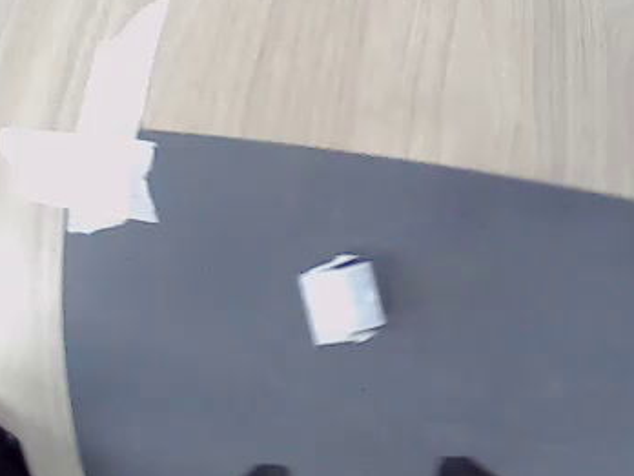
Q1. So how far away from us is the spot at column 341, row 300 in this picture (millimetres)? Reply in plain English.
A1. I'd say 176 millimeters.

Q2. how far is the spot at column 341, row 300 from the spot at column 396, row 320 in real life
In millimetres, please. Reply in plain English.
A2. Estimated: 26 millimeters.

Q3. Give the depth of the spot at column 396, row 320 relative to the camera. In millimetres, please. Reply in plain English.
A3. I'd say 188 millimeters.

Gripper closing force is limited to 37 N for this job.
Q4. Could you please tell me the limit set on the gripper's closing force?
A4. 37 N

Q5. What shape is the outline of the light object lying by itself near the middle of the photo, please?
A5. Its outline is roughly rectangular, with small flap-like bits at its ends.

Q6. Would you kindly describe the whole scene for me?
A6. A small white, block-like object rests on a dark grey mat that lies on a light wood-grain surface. Strips of white tape cover the mat's upper-left corner. Dark tips, probably part of the gripper, show at the bottom edge of the photo.

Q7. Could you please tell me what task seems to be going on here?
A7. The gripper seems to be positioned to approach or pick up a small white block-like object.

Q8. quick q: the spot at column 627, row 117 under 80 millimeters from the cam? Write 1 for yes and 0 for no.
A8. 0

